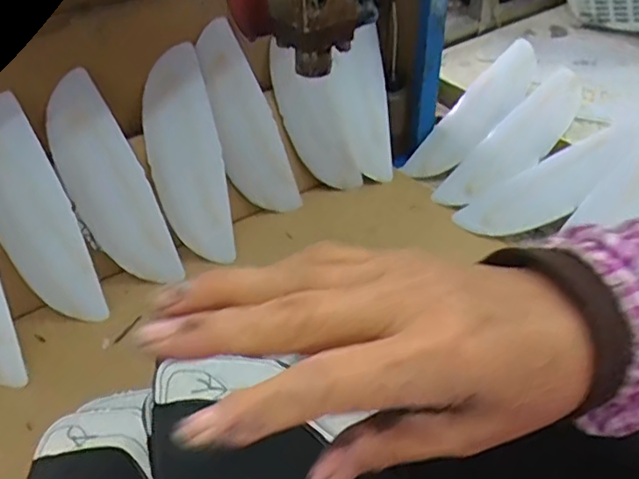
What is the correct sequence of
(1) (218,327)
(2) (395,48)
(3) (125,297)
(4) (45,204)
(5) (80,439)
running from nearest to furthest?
(1) (218,327), (5) (80,439), (4) (45,204), (3) (125,297), (2) (395,48)

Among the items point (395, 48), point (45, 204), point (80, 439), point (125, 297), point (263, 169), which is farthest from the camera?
point (395, 48)

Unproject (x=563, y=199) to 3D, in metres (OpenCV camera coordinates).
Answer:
(0.304, -0.050, 0.761)

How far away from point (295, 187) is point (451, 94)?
263mm

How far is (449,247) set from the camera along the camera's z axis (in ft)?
2.276

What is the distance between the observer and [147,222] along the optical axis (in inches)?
23.69

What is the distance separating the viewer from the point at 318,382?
18.6 cm

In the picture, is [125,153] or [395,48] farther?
[395,48]

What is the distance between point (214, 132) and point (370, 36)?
9.22 inches

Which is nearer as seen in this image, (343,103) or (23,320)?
(23,320)

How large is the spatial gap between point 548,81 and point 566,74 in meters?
0.050

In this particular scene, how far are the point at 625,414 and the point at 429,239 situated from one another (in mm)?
467

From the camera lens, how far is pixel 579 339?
0.214m

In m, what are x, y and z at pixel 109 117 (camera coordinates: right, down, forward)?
(-0.199, -0.115, 0.569)

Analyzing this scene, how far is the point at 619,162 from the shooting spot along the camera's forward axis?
0.652 metres

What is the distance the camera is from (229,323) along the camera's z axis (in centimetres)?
20.2

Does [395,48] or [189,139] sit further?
[395,48]

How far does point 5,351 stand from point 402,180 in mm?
473

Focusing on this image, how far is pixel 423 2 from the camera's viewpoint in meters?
0.715

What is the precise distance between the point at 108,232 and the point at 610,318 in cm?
49.6

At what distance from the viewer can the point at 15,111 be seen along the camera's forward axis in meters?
0.530

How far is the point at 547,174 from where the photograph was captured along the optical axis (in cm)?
72.2

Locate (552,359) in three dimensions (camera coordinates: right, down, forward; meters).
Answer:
(0.079, 0.041, 0.207)
